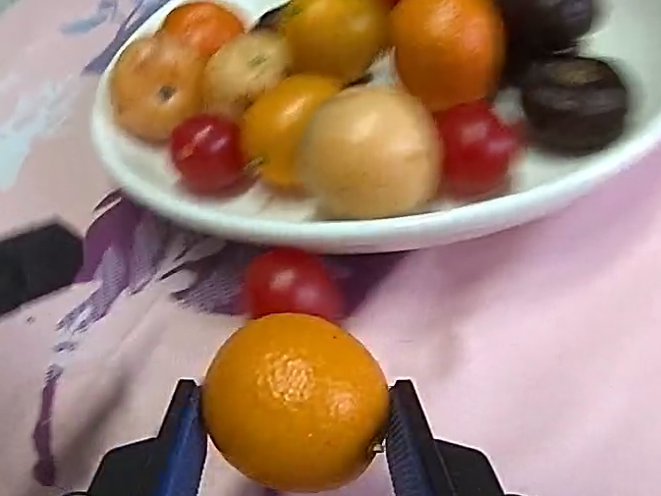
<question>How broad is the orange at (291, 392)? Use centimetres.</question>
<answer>roughly 3.5 centimetres</answer>
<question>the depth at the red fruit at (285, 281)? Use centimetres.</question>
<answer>roughly 16.7 centimetres</answer>
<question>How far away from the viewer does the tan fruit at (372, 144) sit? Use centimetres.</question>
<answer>roughly 16.3 centimetres</answer>
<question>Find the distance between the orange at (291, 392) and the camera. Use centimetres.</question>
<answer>roughly 10.8 centimetres</answer>
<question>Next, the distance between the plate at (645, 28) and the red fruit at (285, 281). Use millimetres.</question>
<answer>roughly 183 millimetres</answer>
